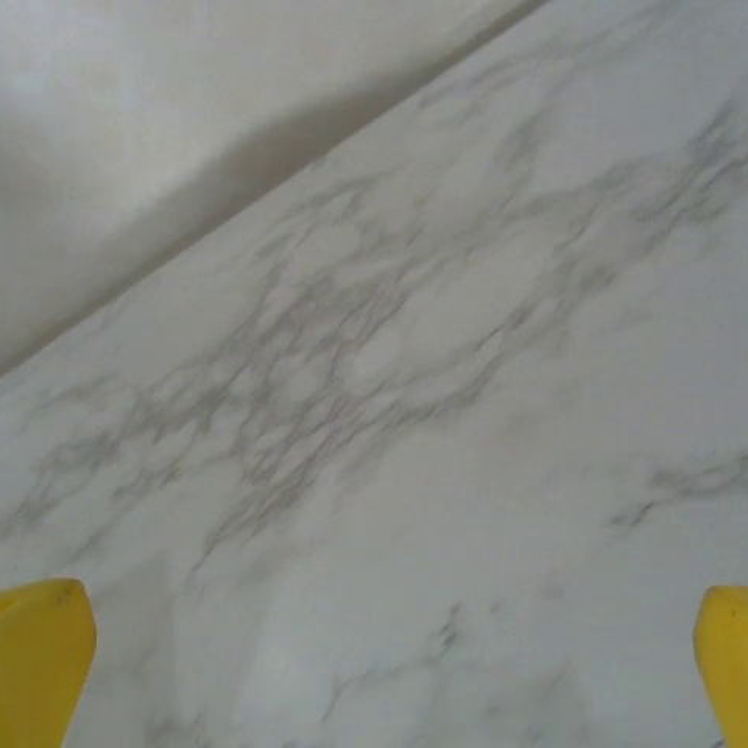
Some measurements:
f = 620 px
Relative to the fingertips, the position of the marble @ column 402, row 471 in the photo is higher.
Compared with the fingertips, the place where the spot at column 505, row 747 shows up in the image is lower.
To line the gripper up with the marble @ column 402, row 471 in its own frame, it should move 0.003 m right and 0.076 m down.
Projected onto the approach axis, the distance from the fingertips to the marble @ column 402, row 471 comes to 0.156 m.
